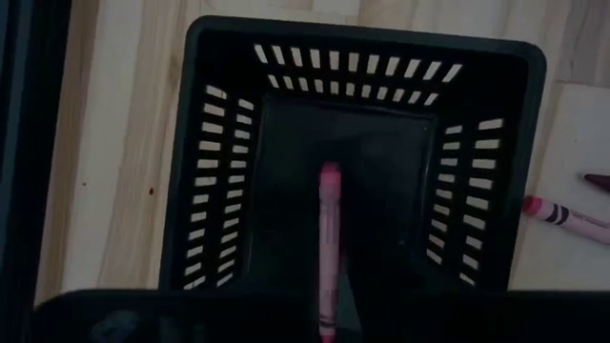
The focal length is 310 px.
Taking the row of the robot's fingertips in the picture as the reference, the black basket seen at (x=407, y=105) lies above it.
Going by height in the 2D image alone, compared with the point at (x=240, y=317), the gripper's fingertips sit higher.
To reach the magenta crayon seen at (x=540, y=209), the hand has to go right.
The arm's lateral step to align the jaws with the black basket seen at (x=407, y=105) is 0.03 m to the right.
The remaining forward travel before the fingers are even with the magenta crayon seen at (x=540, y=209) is 0.03 m.
